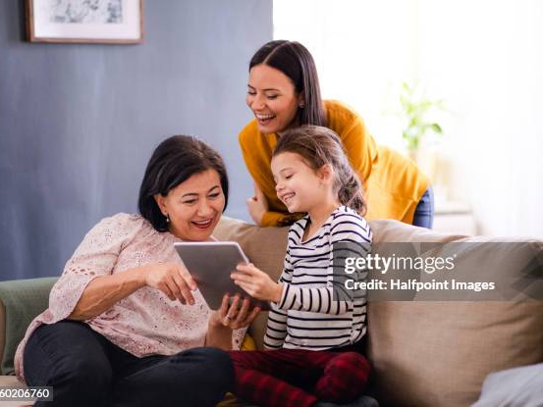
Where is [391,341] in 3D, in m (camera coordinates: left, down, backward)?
(-0.28, 0.32, -2.04)

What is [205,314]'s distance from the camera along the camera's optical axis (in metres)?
2.36

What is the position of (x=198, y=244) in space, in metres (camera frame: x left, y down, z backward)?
(0.16, 0.09, -1.98)

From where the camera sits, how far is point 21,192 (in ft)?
11.4

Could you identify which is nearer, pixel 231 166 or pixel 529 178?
pixel 231 166

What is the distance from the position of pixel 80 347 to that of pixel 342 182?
2.54ft

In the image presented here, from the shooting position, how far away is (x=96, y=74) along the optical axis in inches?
141

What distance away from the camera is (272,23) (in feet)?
12.7

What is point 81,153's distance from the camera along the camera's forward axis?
141 inches

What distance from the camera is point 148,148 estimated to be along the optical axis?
3.70 m

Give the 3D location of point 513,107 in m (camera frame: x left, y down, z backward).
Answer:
(-1.34, -0.53, -4.85)

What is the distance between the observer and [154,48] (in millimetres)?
3684

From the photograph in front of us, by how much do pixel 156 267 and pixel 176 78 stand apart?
5.66 feet

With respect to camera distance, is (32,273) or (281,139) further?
(32,273)

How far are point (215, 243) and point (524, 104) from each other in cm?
326

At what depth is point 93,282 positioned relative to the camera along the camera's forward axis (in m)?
2.22

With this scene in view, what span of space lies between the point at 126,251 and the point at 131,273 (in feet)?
0.49

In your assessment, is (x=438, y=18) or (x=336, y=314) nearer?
(x=336, y=314)

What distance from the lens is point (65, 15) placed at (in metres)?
3.50

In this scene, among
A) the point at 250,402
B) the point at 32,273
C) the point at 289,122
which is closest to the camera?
the point at 250,402

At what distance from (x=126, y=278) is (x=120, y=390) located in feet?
0.97

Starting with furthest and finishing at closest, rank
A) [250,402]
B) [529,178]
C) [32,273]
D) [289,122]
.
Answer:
1. [529,178]
2. [32,273]
3. [289,122]
4. [250,402]

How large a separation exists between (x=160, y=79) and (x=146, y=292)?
1.58m
